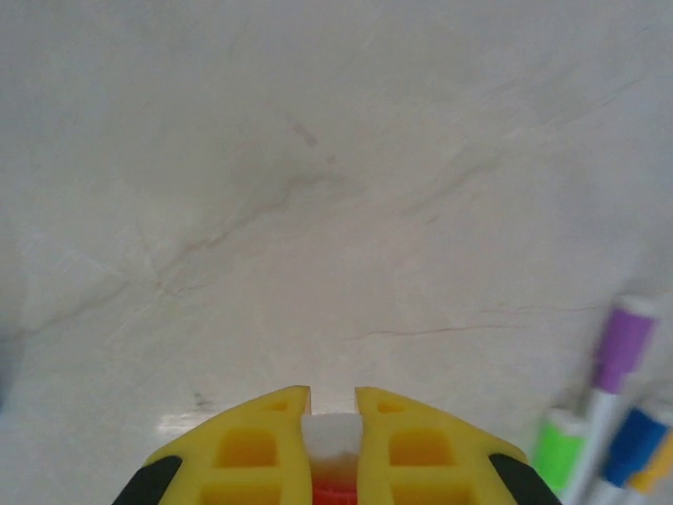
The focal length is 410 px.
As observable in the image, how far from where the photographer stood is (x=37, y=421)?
139 mm

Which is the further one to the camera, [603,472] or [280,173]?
[603,472]

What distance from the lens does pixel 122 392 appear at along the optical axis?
0.142m

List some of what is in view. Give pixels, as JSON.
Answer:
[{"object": "red cap", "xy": [334, 495]}]

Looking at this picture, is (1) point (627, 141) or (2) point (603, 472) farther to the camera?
(2) point (603, 472)

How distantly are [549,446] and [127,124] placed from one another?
199 mm

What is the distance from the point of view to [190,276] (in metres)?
0.137

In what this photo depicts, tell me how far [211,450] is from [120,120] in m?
0.101

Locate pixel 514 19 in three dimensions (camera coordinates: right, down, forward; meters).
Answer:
(0.062, -0.078, 0.137)

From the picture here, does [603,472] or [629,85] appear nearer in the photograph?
[629,85]

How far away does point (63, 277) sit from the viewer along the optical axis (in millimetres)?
130

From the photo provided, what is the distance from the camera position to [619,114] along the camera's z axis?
0.151m

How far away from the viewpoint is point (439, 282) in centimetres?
15.3

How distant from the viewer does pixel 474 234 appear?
15.2cm

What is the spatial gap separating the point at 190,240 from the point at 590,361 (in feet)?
0.555

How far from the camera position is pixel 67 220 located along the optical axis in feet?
0.414

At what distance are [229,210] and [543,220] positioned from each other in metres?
0.115

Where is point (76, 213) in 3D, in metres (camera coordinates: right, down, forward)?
(-0.078, -0.013, 0.126)
